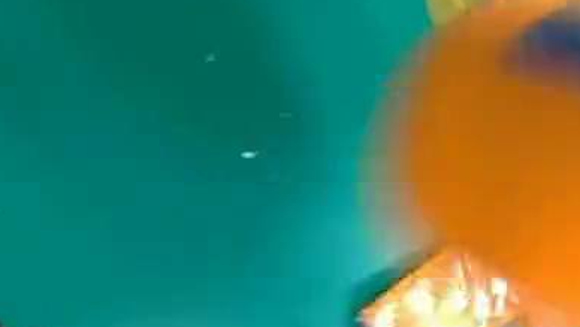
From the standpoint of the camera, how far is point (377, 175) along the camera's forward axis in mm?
351

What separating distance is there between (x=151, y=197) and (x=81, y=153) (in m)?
0.040

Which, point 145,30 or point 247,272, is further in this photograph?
point 247,272

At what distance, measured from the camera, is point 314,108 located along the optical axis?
1.011 feet

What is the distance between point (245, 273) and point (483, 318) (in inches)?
8.21

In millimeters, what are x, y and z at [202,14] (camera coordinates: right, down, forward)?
(-33, -57, 259)

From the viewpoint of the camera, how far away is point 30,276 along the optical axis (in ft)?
0.944

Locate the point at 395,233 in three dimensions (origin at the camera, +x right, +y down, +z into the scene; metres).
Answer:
(0.064, 0.043, 0.386)

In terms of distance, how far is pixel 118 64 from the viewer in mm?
255

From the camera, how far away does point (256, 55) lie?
0.916 ft

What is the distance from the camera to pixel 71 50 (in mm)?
244

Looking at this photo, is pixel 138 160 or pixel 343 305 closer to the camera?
pixel 138 160

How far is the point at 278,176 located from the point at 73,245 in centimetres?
10.0

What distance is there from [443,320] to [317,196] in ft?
0.534

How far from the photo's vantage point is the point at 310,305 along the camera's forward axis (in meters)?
0.388

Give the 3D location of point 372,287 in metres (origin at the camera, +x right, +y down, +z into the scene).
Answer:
(0.053, 0.079, 0.406)

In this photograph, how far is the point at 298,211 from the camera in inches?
13.34

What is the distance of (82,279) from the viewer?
0.301 metres

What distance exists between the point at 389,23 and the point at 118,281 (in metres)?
0.176

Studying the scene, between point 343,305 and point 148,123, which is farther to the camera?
point 343,305
